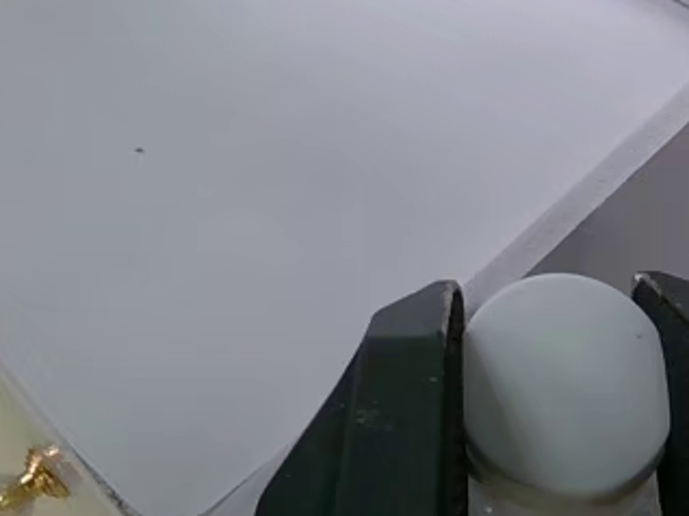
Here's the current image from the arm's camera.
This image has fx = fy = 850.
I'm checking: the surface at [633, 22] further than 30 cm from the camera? no
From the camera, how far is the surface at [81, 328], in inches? I'd estimate 4.6 in.
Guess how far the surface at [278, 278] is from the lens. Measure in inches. I'd estimate 4.7 in.
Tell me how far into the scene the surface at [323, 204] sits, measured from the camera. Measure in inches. Around 5.0 in.
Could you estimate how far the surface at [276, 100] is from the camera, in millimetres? The depth is 143 mm.
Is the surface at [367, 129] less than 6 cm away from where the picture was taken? no
